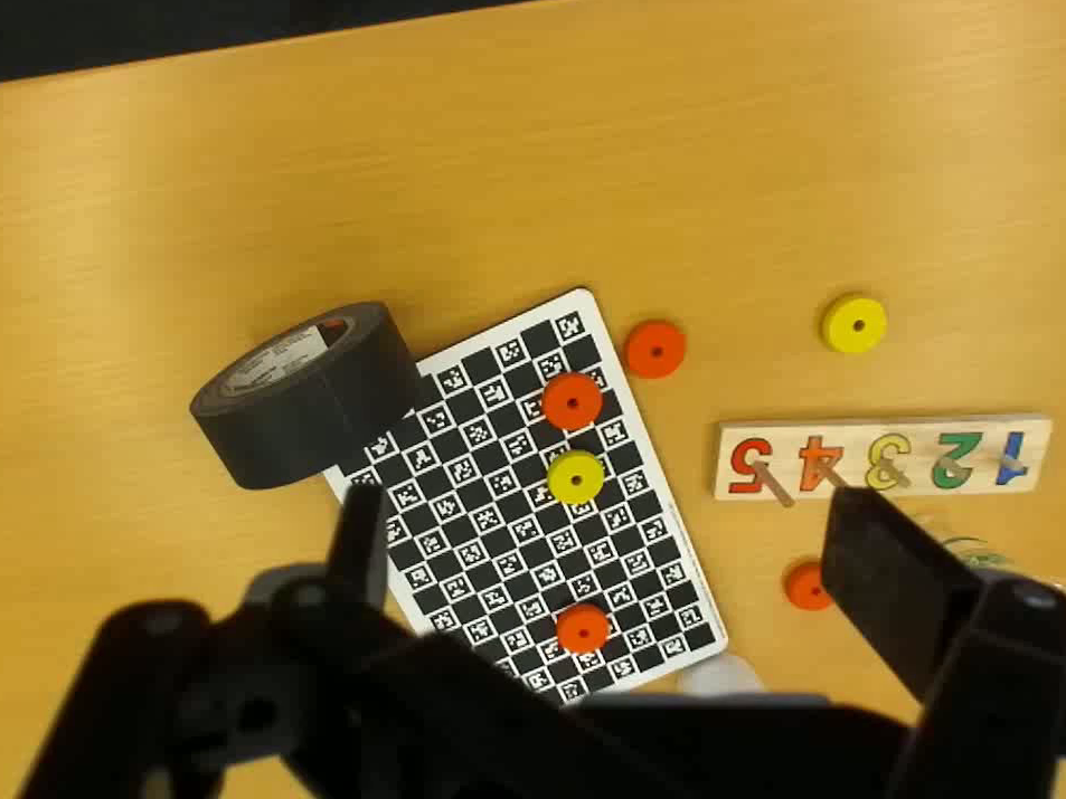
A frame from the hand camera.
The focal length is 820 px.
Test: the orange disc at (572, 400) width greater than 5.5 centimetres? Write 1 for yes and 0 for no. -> 0
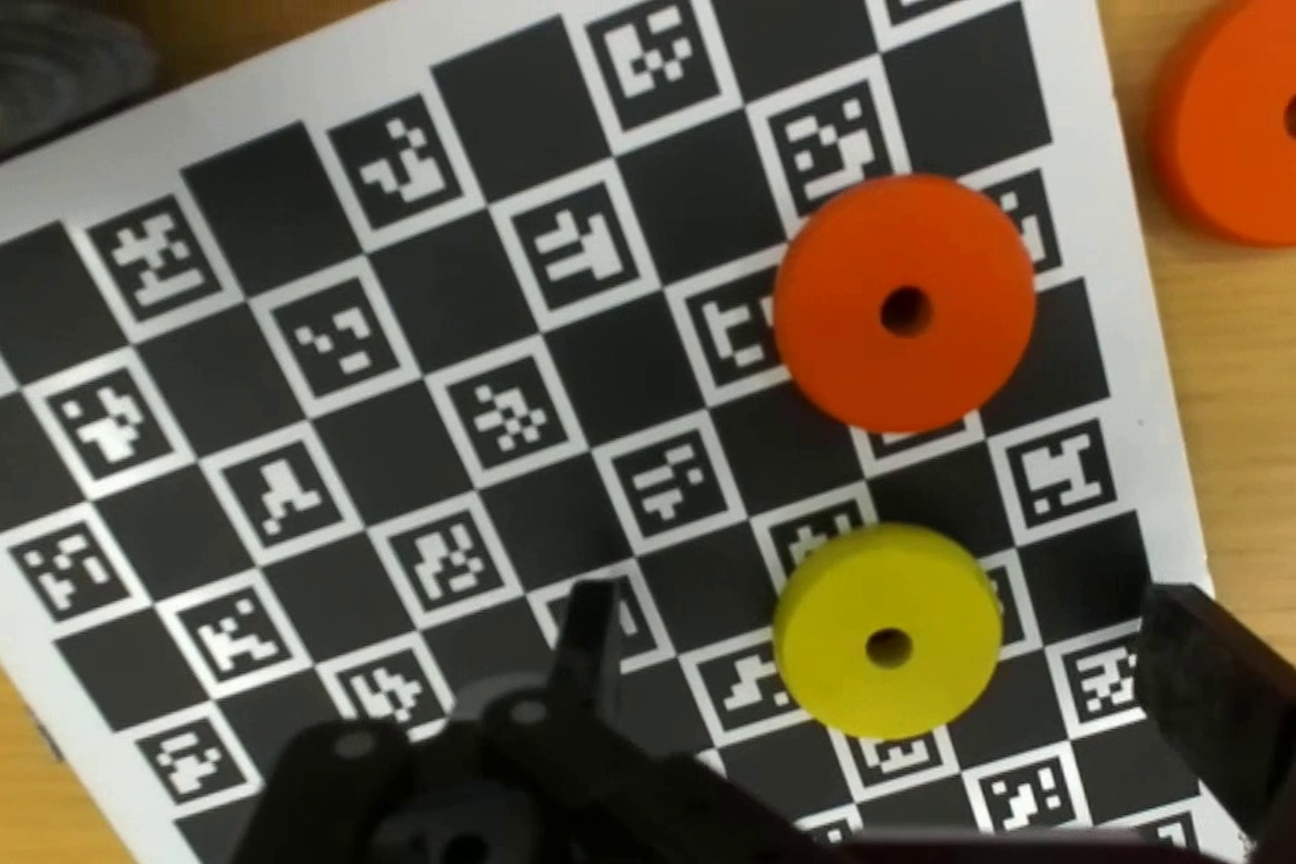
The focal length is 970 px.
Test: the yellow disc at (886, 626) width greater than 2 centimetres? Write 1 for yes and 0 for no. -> 1
